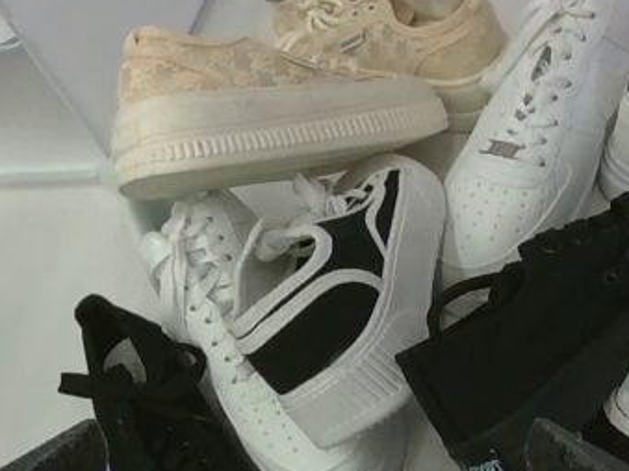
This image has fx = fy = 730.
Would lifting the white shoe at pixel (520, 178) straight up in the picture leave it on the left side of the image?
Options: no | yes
no
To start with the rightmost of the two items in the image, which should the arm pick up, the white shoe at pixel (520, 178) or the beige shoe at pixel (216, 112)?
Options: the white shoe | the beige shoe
the white shoe
